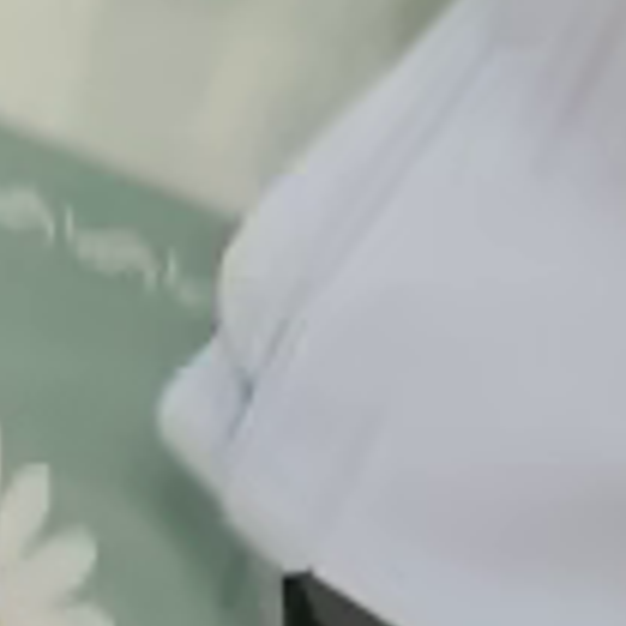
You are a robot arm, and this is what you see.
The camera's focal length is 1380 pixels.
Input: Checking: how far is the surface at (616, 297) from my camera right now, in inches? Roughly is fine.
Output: 11 inches.
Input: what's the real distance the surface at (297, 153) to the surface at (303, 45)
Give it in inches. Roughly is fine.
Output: 1 inch.
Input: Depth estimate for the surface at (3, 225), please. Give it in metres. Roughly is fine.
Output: 0.36 metres.
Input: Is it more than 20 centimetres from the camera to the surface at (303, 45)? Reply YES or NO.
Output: YES.
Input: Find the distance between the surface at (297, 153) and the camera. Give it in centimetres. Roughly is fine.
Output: 31 centimetres.
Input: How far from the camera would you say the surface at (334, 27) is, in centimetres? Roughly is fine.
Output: 30 centimetres.
